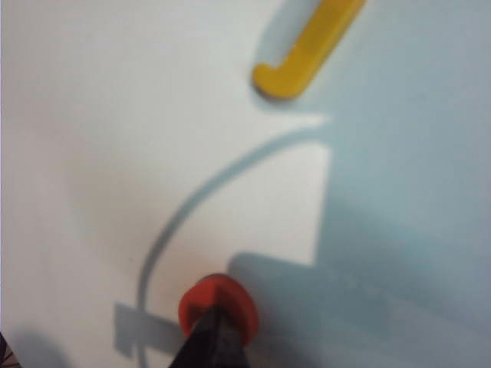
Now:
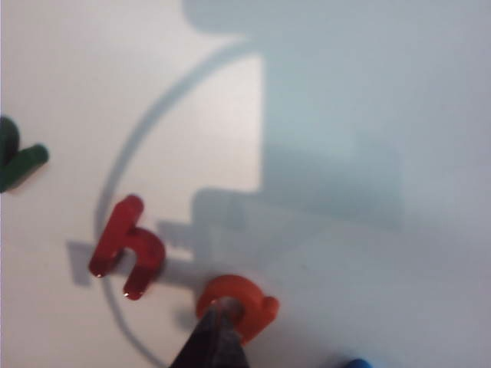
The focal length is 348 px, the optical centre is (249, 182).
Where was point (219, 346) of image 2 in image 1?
on the gripper
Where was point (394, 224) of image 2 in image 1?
out of view
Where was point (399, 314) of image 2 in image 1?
out of view
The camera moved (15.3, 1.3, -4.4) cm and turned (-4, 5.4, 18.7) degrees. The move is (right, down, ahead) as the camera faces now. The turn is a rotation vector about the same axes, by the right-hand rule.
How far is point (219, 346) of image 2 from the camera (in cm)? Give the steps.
Match in image 1: it moves with the camera, so can't triangulate
Estimated depth ≈ 8.1 cm
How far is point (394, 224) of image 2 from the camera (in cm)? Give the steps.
Match in image 1: out of view, so can't triangulate
Estimated depth ≈ 9.2 cm
